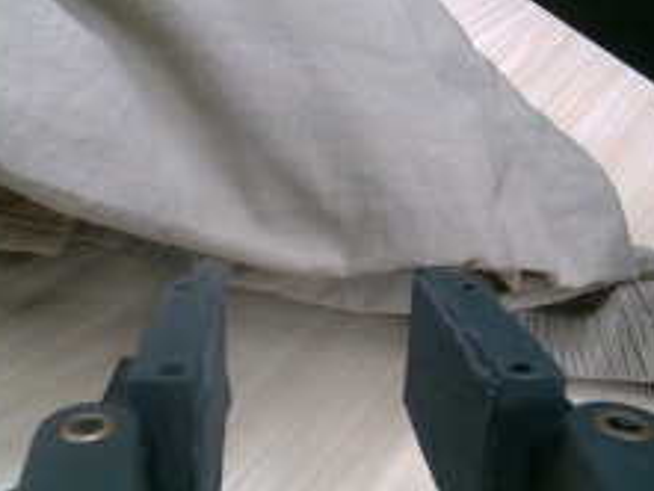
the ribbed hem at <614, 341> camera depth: 26 cm
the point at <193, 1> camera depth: 17 cm
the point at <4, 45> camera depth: 15 cm
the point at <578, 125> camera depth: 38 cm
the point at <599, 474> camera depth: 7 cm
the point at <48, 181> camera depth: 14 cm
